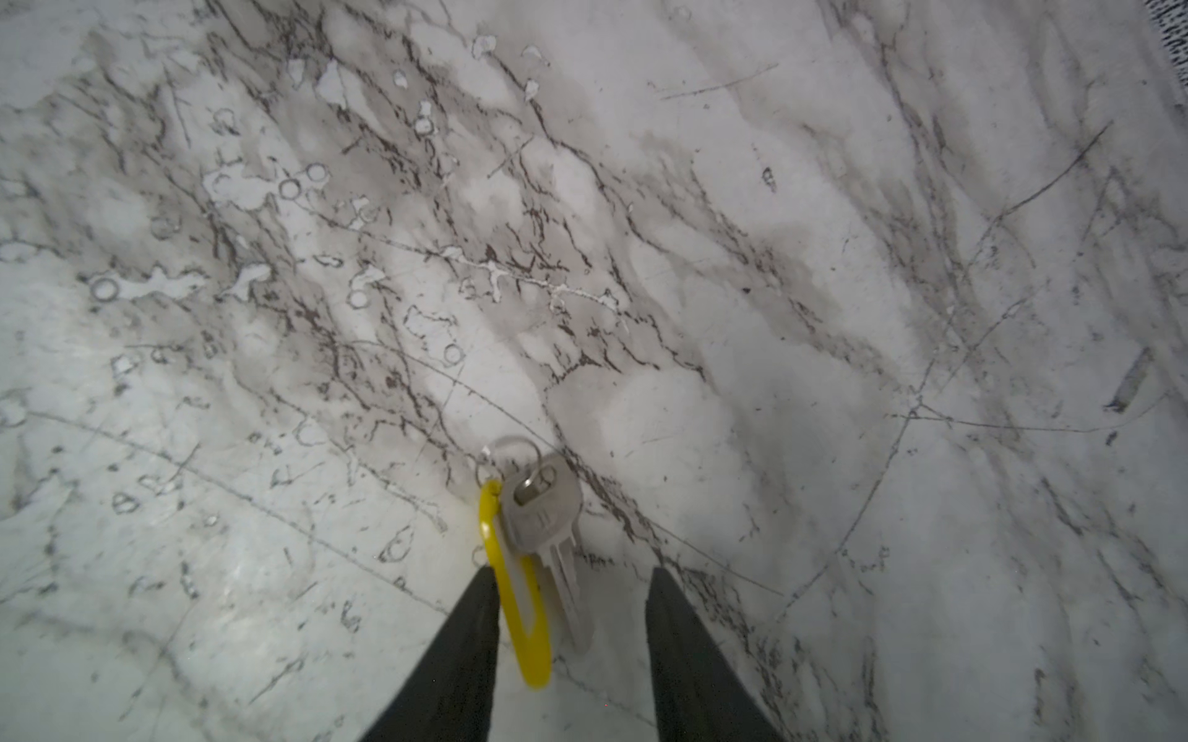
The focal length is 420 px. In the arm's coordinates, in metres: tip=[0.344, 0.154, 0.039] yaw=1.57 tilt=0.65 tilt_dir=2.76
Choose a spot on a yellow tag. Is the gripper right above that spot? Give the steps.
Yellow tag: pixel (521, 601)
Where the gripper would land: (549, 557)
Offset right in the picture: about -0.008 m
Offset up in the picture: about -0.008 m
Picture right, in the arm's axes = (cos(yaw), sin(yaw)) = (cos(1.57), sin(1.57)) = (0.001, 1.000)
Picture up, in the arm's axes = (-sin(yaw), cos(yaw)) = (-1.000, 0.001)
Move = offset right * picture right + offset up * picture up = -0.008 * (0.001, 1.000) + (-0.008) * (-1.000, 0.001) = (0.008, -0.008) m
Goal = tip + move = (0.344, 0.154) + (0.008, -0.008) = (0.352, 0.146) m
Distance to move = sqrt(0.008^2 + (-0.008)^2) = 0.011 m
Lined up (within 0.02 m)? 0.011 < 0.02, so yes
